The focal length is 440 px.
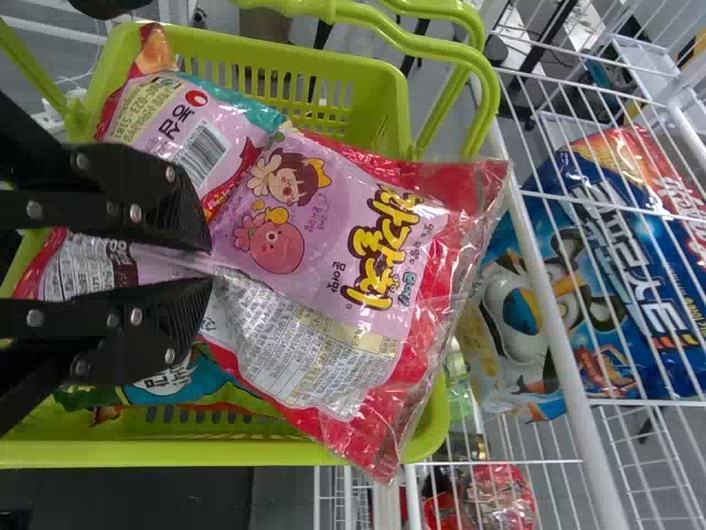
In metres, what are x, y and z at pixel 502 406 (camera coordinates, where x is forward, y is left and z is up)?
(0.517, -0.172, -0.173)

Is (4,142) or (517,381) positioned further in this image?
(517,381)

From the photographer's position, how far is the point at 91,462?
22.9cm

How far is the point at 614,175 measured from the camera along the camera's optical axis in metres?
0.436

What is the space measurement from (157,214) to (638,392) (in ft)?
1.413

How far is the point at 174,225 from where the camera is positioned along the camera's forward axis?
148 mm

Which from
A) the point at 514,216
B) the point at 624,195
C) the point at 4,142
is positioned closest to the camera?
the point at 4,142

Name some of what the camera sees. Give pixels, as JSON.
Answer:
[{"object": "basket", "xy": [334, 69]}]

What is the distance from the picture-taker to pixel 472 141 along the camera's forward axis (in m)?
0.248

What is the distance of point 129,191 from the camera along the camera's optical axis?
0.420 ft

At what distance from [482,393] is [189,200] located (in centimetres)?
46.6

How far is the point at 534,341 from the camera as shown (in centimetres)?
46.1

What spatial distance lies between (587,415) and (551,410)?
0.808 feet

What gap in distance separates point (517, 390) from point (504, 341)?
0.178 feet

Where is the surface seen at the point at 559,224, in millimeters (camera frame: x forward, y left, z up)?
(460, -214, 40)

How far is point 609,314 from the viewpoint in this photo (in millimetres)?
401

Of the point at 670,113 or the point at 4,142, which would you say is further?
the point at 670,113

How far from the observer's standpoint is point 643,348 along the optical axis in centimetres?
37.9
